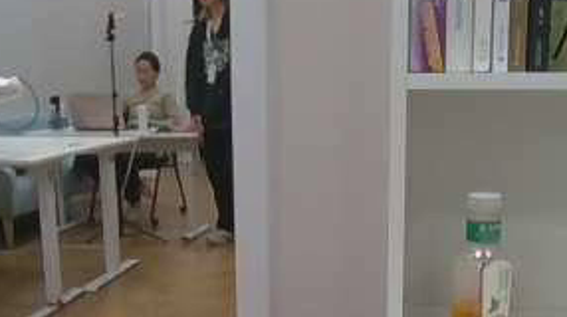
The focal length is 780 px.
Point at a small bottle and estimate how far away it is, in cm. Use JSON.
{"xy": [480, 272], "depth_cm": 91.0}
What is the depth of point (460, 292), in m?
0.938
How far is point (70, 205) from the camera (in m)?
5.274
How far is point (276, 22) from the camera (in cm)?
113.3
